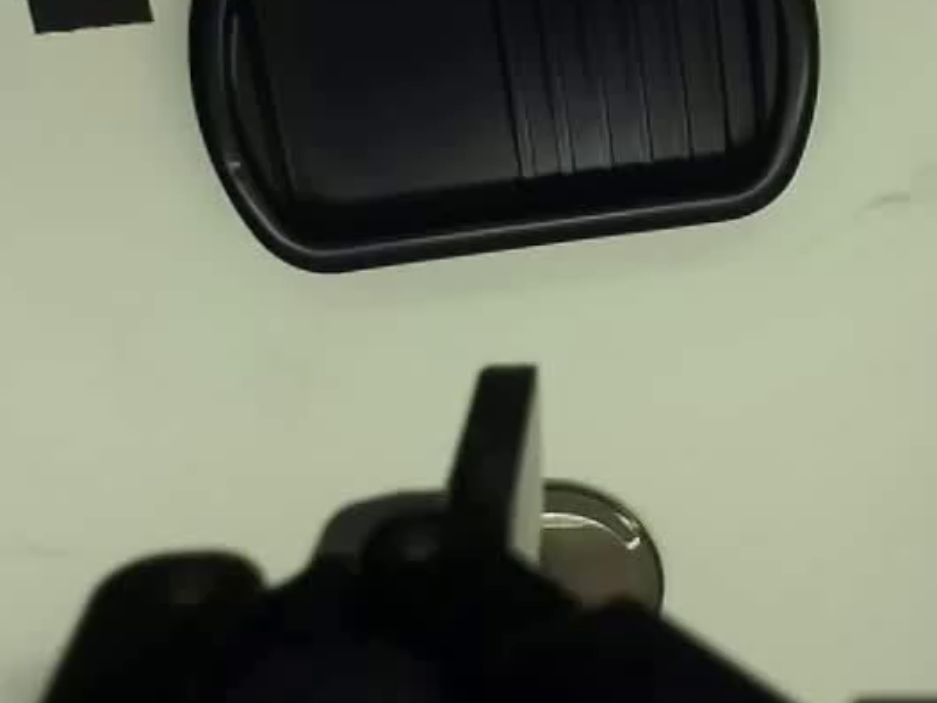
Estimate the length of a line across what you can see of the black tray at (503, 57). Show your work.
Physical size: about 25.6 cm
Edge pixels: (197, 102), (814, 24)
Size in pixels = sqrt((814 - 197)^2 + (102 - 24)^2) = 622 px
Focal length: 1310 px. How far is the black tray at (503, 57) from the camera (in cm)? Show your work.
Distance from the camera = focal length * physical size / size in pixels = 1310 * 25.6 / 622 = 53.9 cm
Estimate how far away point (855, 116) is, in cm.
57.9
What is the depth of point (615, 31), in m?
0.55
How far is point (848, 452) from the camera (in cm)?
63.1
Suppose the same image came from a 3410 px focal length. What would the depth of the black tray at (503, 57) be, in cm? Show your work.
Distance from the camera = focal length * physical size / size in pixels = 3410 * 25.6 / 622 = 140.3 cm
